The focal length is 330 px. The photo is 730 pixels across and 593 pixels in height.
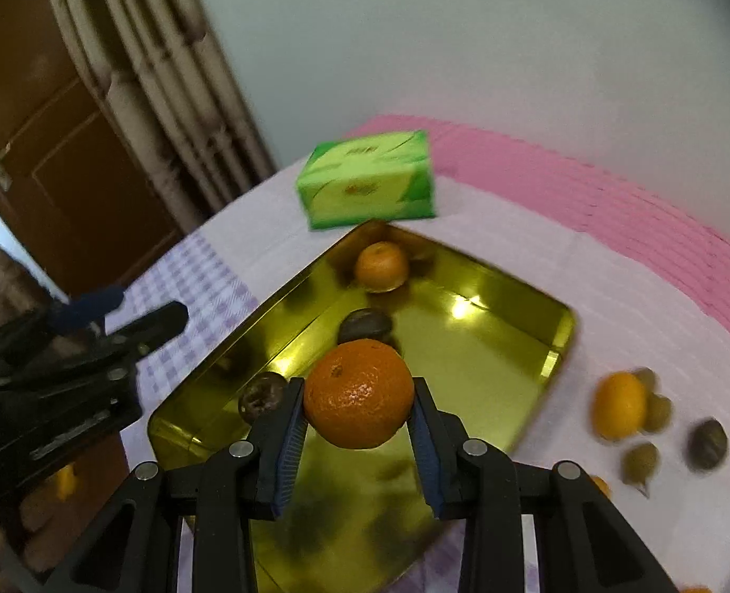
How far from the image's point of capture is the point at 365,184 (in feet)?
0.94

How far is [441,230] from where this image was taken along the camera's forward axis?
0.969 feet

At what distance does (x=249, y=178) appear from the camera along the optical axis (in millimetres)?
1086

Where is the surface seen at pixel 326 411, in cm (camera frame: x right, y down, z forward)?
(-1.2, 3.6, 9.6)

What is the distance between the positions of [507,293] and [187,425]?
0.801ft

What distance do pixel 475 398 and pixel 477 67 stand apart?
0.41 m

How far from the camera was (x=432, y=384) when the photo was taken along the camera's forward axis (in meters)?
0.20

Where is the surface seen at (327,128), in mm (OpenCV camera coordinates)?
(-89, -411, 716)

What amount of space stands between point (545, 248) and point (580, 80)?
0.739 ft

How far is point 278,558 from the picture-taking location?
145 mm

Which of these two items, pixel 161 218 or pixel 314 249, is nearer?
pixel 314 249

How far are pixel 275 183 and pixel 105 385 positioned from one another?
1.367 ft

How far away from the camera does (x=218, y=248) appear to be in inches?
14.50

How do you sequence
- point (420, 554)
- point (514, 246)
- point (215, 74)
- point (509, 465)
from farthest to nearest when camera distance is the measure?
point (215, 74)
point (514, 246)
point (420, 554)
point (509, 465)

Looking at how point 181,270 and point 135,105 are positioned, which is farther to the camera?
point 135,105

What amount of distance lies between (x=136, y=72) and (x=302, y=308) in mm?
1005

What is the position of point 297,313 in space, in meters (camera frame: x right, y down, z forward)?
(-0.051, 0.012, 0.241)

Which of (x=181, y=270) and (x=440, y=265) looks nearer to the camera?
(x=440, y=265)

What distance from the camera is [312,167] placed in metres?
0.30

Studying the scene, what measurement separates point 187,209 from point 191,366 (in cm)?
93.4

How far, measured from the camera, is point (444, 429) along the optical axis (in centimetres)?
8.2

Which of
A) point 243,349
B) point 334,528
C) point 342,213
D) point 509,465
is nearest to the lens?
point 509,465

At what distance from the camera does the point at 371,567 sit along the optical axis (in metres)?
0.14
